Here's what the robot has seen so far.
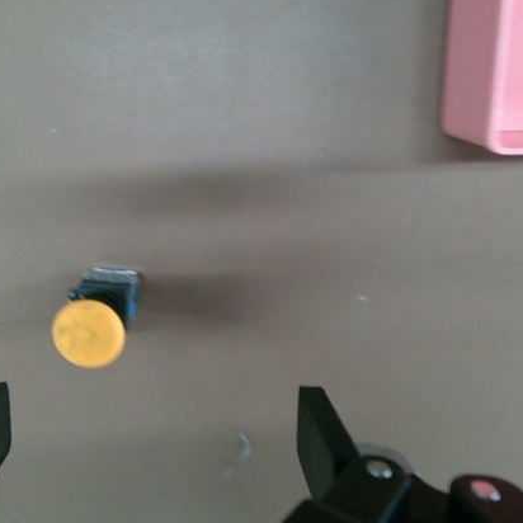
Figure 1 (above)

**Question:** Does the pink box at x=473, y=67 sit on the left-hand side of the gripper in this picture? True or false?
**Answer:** false

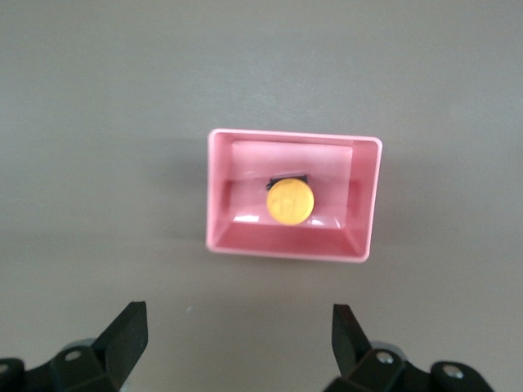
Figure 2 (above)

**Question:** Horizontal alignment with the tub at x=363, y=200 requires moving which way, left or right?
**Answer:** right

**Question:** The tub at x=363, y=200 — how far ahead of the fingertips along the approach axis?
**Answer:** roughly 14.0 cm

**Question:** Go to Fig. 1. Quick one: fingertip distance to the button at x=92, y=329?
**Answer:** roughly 11.2 cm

